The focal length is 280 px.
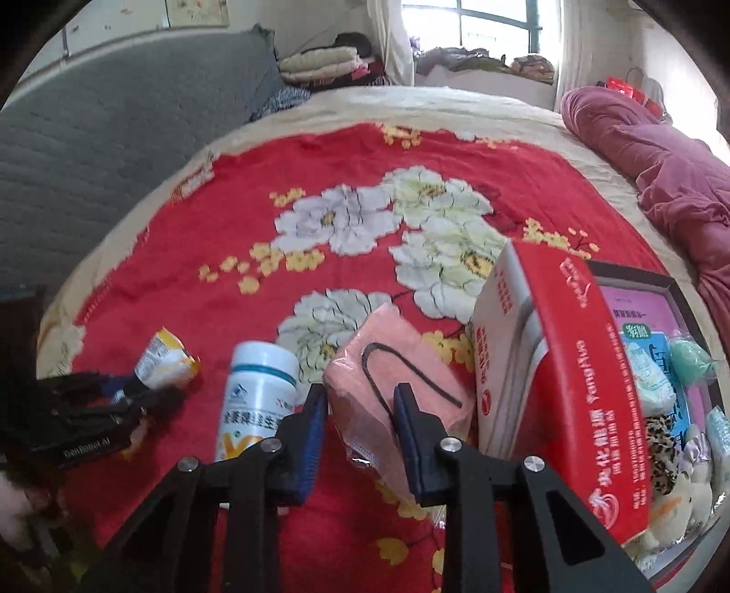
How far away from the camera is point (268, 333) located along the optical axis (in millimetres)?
223

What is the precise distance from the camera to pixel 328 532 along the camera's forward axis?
130 millimetres

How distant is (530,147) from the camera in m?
0.451

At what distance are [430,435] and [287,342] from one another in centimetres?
15.5

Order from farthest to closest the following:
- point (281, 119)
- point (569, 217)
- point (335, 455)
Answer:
1. point (281, 119)
2. point (569, 217)
3. point (335, 455)

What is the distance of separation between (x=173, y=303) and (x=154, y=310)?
2.9 centimetres

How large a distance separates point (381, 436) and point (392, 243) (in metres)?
0.211

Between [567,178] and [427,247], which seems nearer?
[427,247]

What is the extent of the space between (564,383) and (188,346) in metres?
0.273

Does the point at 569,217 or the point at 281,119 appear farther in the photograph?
the point at 281,119

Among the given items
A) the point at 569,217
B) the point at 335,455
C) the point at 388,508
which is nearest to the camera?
the point at 388,508

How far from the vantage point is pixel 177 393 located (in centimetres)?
18.4

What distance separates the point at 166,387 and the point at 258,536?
0.177 metres

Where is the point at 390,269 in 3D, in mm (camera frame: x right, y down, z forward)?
(25, -44, 250)

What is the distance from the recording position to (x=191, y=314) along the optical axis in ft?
0.794

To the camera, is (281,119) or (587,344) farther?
(281,119)

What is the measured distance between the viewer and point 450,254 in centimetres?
26.0

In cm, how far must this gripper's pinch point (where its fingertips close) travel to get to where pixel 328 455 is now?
6.4

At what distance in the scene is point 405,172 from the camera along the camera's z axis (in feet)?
1.251

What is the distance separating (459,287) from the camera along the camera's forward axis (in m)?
0.231

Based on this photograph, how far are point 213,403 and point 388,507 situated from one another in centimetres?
14.6

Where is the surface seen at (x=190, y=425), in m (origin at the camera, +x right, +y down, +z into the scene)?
(-0.133, 0.082, 0.176)

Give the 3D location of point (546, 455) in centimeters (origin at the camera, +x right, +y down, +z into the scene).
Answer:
(7.4, 5.5, 8.5)

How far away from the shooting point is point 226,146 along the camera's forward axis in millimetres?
637

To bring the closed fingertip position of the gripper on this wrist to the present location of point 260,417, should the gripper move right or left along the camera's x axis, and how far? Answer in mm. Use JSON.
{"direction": "left", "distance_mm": 59}

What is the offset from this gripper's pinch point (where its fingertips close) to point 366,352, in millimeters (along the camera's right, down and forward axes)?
(1, -21, 4)

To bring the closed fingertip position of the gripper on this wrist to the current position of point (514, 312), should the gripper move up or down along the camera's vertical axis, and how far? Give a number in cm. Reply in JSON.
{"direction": "up", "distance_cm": 4.0}
